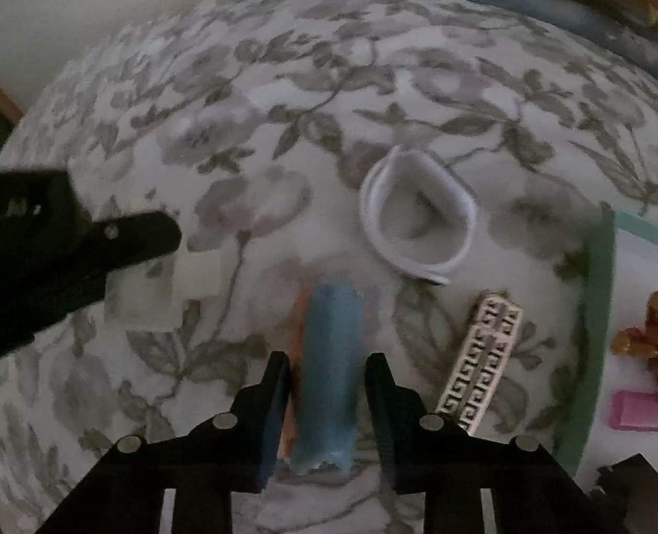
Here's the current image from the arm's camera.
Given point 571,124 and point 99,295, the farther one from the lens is point 571,124.
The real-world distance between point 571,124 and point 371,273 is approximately 17 centimetres.
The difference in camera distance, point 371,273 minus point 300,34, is -8 centimetres.
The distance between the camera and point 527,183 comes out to 14 centimetres.
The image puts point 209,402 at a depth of 14 centimetres.
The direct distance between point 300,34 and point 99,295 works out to 25 centimetres.
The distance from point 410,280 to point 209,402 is 11 centimetres.
